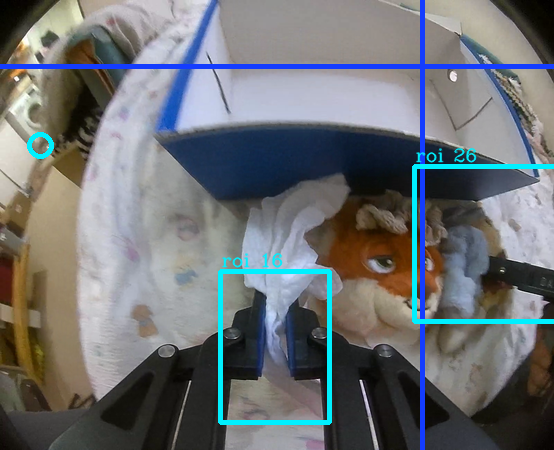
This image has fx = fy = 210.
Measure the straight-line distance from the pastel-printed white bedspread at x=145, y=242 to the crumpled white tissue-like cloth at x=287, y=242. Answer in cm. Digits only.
14.0
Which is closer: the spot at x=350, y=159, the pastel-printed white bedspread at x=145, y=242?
spot at x=350, y=159
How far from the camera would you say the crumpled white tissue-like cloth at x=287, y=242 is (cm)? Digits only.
11.9
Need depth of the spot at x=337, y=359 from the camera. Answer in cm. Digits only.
6.1
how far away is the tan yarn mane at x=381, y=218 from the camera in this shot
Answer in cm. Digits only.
12.8
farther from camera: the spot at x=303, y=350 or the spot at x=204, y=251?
spot at x=204, y=251
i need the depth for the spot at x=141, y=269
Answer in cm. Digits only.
15.4
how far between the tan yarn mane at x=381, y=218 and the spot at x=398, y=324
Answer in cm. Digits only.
7.4
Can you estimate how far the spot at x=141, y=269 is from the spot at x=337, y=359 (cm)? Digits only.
16.4
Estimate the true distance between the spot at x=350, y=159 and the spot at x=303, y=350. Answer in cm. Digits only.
10.2
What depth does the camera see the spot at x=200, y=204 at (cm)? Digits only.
19.5
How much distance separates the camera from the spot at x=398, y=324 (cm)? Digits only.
12.0
